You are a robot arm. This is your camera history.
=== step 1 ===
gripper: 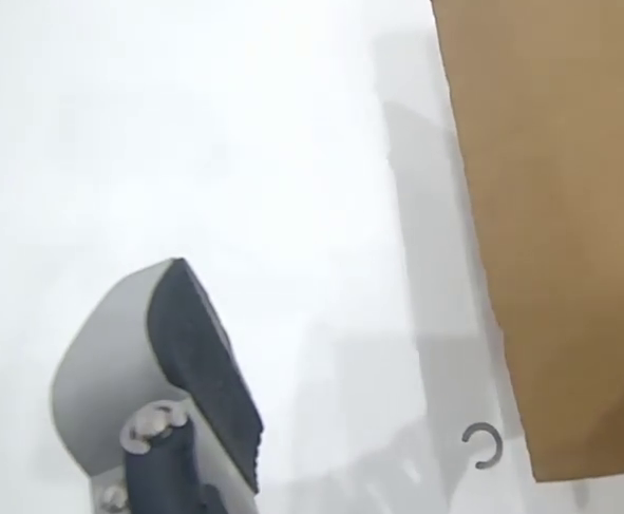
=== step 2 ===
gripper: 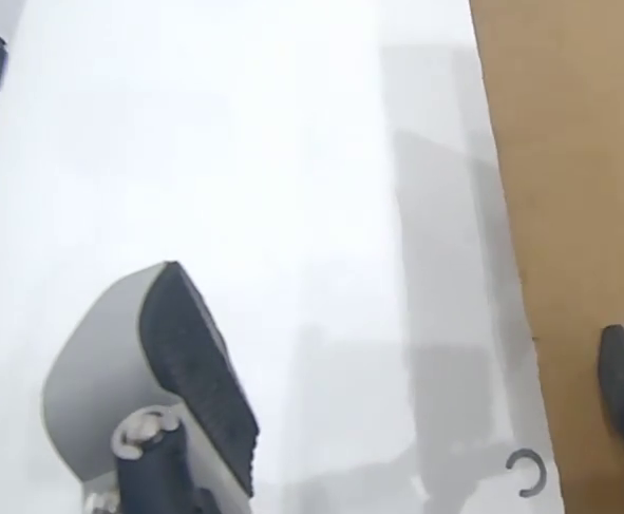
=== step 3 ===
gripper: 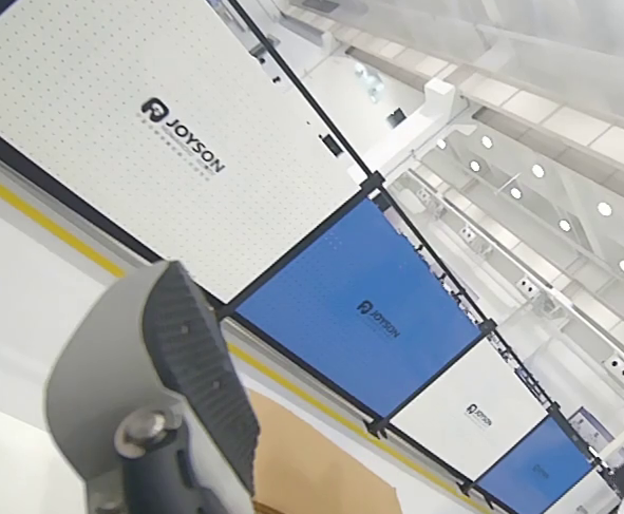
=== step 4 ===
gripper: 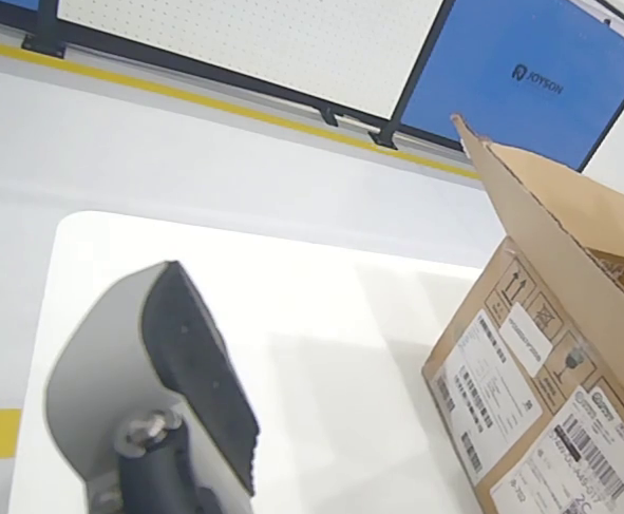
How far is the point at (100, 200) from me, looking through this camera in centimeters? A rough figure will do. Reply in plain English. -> The point at (100, 200) appears at a camera distance of 158 centimeters.
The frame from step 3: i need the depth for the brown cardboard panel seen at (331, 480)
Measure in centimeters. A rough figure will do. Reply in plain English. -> The brown cardboard panel seen at (331, 480) sits 53 centimeters from the camera.
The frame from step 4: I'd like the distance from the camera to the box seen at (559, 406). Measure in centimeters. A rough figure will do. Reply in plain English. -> Seen from the camera, the box seen at (559, 406) lies at a depth of 29 centimeters.
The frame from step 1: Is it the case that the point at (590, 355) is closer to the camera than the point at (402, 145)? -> yes
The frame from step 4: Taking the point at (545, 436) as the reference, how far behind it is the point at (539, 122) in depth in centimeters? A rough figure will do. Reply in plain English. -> The depth gap between the point at (545, 436) and the farther point at (539, 122) is 251 centimeters.
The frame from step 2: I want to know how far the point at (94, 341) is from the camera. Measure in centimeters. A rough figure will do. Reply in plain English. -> Relative to the camera, the point at (94, 341) sits at a depth of 10 centimeters.
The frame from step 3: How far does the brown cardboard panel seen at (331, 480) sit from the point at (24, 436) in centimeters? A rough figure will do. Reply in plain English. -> The vector from the point at (24, 436) to the brown cardboard panel seen at (331, 480) has a length of 29 centimeters.
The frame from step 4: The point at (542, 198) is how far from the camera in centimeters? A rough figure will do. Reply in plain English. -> The camera sees the point at (542, 198) at a depth of 42 centimeters.
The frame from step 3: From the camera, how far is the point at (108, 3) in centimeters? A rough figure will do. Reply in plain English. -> The z-distance from the camera to the point at (108, 3) is 210 centimeters.
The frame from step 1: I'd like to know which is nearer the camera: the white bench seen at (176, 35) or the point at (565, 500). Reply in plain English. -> When the white bench seen at (176, 35) and the point at (565, 500) are compared by distance to the camera, the closer is the point at (565, 500).
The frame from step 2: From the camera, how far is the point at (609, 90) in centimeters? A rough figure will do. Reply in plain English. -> From the lens, the point at (609, 90) is about 13 centimeters away.
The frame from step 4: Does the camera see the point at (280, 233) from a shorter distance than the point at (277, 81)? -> yes
